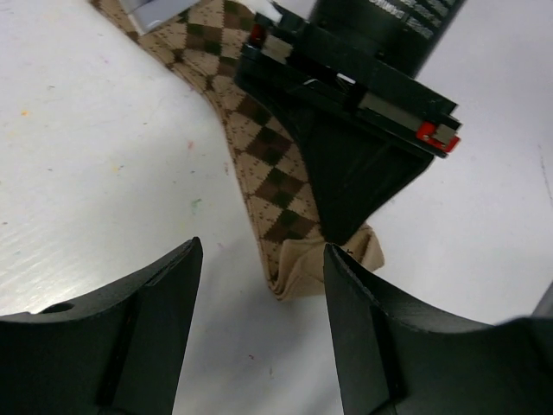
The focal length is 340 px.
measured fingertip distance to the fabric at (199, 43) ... 16.3 cm
